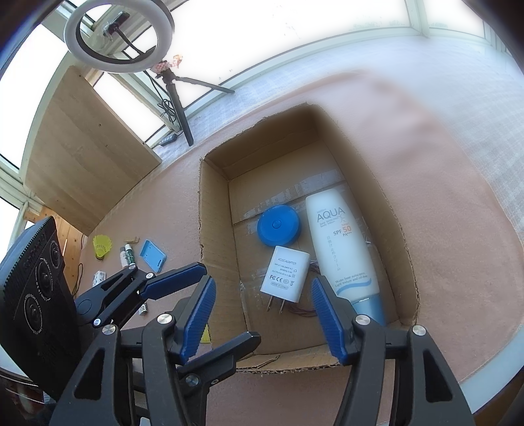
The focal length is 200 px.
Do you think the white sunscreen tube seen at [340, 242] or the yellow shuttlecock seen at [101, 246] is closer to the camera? The white sunscreen tube
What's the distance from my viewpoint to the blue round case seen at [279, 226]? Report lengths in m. 0.219 m
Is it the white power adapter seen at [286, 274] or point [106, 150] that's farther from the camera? Point [106, 150]
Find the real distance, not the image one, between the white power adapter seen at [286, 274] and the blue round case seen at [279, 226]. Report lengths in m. 0.059 m
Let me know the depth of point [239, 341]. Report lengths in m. 0.100 m
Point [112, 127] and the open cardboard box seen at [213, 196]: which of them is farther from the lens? Point [112, 127]
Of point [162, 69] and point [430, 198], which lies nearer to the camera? Point [430, 198]
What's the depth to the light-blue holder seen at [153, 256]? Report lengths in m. 0.327 m
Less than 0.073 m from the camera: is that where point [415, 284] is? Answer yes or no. No
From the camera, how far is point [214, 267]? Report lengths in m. 0.200 m
